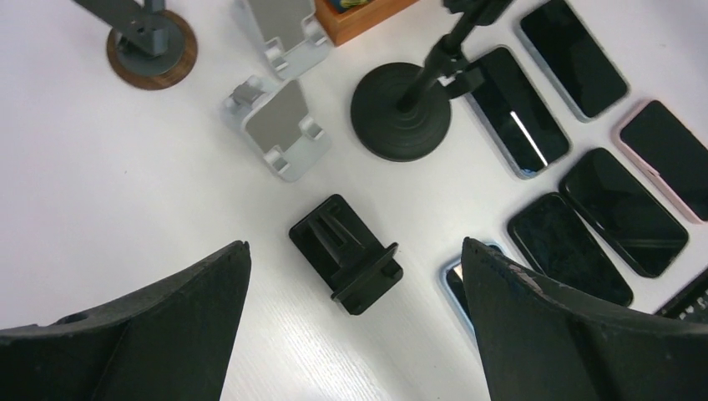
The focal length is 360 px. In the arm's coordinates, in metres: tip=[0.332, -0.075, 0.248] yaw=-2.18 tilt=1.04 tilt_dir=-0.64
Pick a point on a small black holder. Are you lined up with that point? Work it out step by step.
Small black holder: pixel (355, 265)
Going straight down, the gripper lands at: (347, 252)
Error right in the image ≈ 0.005 m
Error up in the image ≈ -0.010 m
Image right, in the arm's axes = (cos(yaw), sin(yaw)) = (cos(-2.18), sin(-2.18)) = (-0.572, -0.820)
Image up, in the arm's axes = (-sin(yaw), cos(yaw)) = (0.820, -0.572)
Move = error right · image right + error up · image up = 0.005 · (-0.572, -0.820) + (-0.010) · (0.820, -0.572) = (-0.011, 0.002) m
New position = tip + move = (0.332, -0.075) + (-0.011, 0.002) = (0.321, -0.073) m
Length of the move = √((-0.011)² + 0.002²) = 0.011 m
Lined up (within 0.02 m)? 0.011 < 0.02, so yes
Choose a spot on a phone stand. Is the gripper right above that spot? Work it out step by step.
Phone stand: pixel (281, 25)
Going straight down, the gripper lands at: (347, 252)
Error right in the image ≈ -0.064 m
Error up in the image ≈ 0.223 m
Image right, in the arm's axes = (cos(yaw), sin(yaw)) = (cos(-2.18), sin(-2.18)) = (-0.572, -0.820)
Image up, in the arm's axes = (-sin(yaw), cos(yaw)) = (0.820, -0.572)
Move = error right · image right + error up · image up = -0.064 · (-0.572, -0.820) + 0.223 · (0.820, -0.572) = (0.219, -0.075) m
New position = tip + move = (0.332, -0.075) + (0.219, -0.075) = (0.551, -0.150) m
Length of the move = √(0.219² + (-0.075)²) = 0.231 m
Lined up (within 0.02 m)? 0.231 ≥ 0.02, so no
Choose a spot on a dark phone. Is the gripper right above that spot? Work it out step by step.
Dark phone: pixel (584, 70)
Going straight down, the gripper lands at: (347, 252)
Error right in the image ≈ 0.283 m
Error up in the image ≈ 0.212 m
Image right, in the arm's axes = (cos(yaw), sin(yaw)) = (cos(-2.18), sin(-2.18)) = (-0.572, -0.820)
Image up, in the arm's axes = (-sin(yaw), cos(yaw)) = (0.820, -0.572)
Move = error right · image right + error up · image up = 0.283 · (-0.572, -0.820) + 0.212 · (0.820, -0.572) = (0.012, -0.353) m
New position = tip + move = (0.332, -0.075) + (0.012, -0.353) = (0.344, -0.428) m
Length of the move = √(0.012² + (-0.353)²) = 0.353 m
Lined up (within 0.02 m)? 0.353 ≥ 0.02, so no
